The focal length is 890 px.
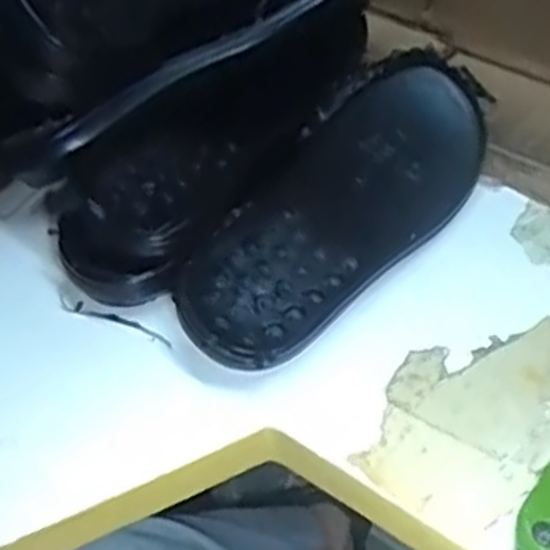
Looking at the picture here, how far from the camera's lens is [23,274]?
0.583 m

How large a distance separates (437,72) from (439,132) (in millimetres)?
43

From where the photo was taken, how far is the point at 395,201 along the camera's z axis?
1.938 feet

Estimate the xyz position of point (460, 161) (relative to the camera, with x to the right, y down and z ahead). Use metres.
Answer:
(0.123, -0.074, 0.604)

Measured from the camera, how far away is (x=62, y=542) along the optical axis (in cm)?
46.6

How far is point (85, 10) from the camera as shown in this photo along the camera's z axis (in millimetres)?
509

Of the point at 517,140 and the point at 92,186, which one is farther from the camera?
the point at 517,140

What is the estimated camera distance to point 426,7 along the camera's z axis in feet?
2.318

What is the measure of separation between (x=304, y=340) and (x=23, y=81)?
0.731 feet

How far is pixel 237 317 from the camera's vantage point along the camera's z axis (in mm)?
509

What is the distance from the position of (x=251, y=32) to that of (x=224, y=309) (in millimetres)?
175

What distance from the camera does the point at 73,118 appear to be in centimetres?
54.2

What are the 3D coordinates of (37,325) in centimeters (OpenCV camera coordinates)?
(-15.9, 3.4, 58.8)

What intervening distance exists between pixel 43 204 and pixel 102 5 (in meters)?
0.162

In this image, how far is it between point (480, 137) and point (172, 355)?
0.842ft

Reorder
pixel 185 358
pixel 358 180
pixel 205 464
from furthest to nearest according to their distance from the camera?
1. pixel 358 180
2. pixel 185 358
3. pixel 205 464

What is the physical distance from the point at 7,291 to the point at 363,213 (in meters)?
0.238

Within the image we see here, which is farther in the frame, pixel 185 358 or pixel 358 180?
pixel 358 180

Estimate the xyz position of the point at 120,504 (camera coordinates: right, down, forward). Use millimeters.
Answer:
(-84, 123, 465)

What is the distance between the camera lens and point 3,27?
0.508m

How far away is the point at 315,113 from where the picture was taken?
59.3cm

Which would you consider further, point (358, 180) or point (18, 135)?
point (358, 180)

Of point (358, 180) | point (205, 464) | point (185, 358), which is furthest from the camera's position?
point (358, 180)
